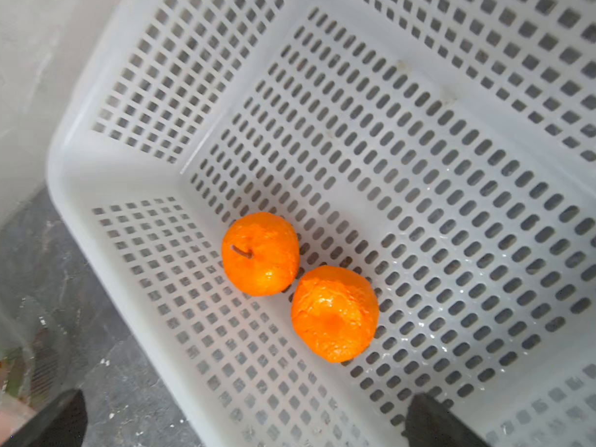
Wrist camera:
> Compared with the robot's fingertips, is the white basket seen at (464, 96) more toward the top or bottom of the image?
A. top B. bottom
A. top
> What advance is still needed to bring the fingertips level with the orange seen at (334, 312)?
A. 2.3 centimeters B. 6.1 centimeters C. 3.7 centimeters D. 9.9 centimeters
D. 9.9 centimeters
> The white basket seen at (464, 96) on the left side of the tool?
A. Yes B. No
B. No
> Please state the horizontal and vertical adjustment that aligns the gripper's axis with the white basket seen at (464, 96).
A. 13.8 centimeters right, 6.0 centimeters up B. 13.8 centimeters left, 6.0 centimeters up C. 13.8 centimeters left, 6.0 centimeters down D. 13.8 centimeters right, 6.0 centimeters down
A. 13.8 centimeters right, 6.0 centimeters up
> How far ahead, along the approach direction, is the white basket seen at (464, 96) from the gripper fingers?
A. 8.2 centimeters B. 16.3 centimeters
B. 16.3 centimeters
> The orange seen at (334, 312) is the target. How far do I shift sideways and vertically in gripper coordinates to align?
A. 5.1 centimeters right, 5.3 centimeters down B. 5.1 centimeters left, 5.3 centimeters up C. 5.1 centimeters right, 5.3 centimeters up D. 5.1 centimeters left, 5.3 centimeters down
A. 5.1 centimeters right, 5.3 centimeters down
